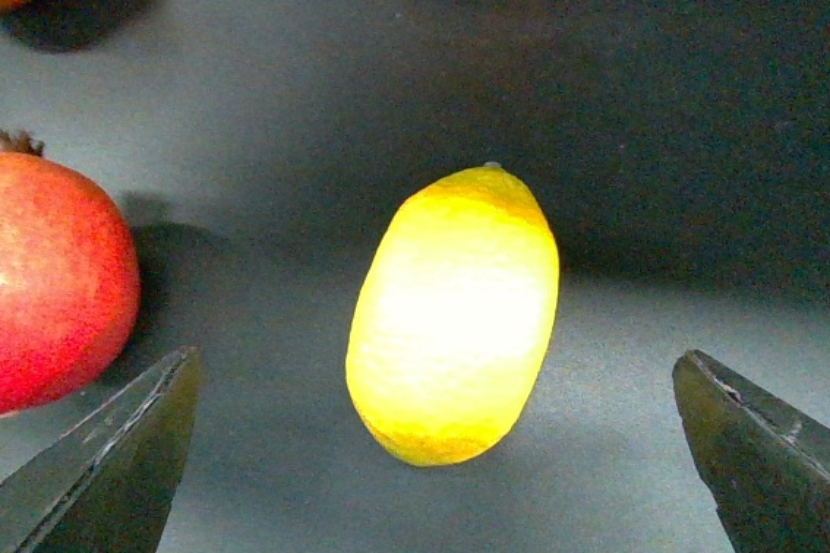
> Say whether the pomegranate is left of the gripper. (Y/N)
Y
> how far r the fingers from the lemon
A rough figure will do.
3 centimetres
> In the direction the gripper is pointing, how far off is the pomegranate? A rough figure will do.
5 centimetres
